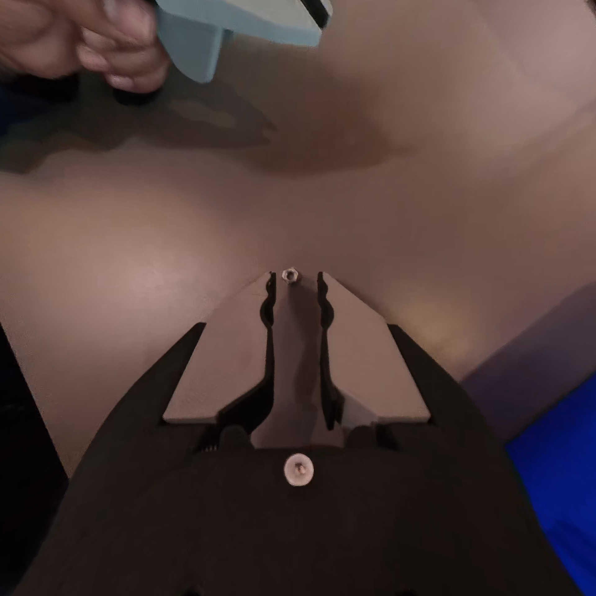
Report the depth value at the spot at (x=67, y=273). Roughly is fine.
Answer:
18 cm
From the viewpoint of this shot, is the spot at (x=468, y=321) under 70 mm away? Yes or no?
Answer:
No
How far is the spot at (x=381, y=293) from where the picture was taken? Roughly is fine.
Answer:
16 cm
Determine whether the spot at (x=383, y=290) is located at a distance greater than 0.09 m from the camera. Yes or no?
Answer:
Yes
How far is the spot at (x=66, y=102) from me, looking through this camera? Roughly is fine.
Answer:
19 cm
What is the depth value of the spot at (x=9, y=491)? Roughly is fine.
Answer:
23 cm
